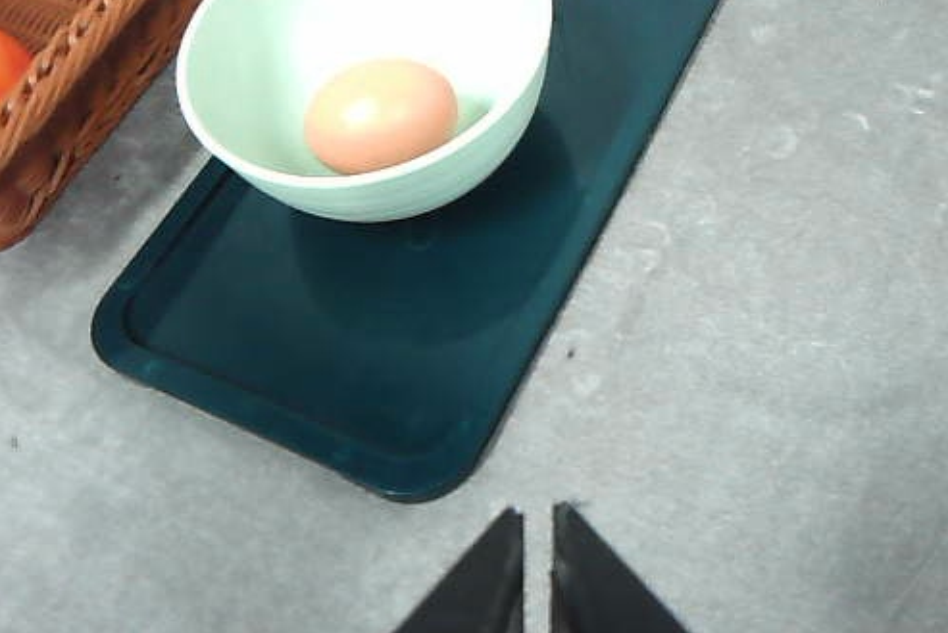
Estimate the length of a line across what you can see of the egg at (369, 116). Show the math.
Actual span ≈ 5.8 cm
Edge pixels: (307, 137), (453, 88)
Span in pixels = sqrt((453 - 307)^2 + (137 - 88)^2) = 154 px
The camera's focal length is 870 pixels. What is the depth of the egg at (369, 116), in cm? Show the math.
Depth = focal length * actual span / span in pixels = 870 * 5.8 / 154 = 32.8 cm
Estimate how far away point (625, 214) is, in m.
0.330
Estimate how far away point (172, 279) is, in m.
0.339
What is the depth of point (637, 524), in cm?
27.5
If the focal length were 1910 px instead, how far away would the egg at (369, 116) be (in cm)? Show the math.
Depth = focal length * actual span / span in pixels = 1910 * 5.8 / 154 = 71.9 cm
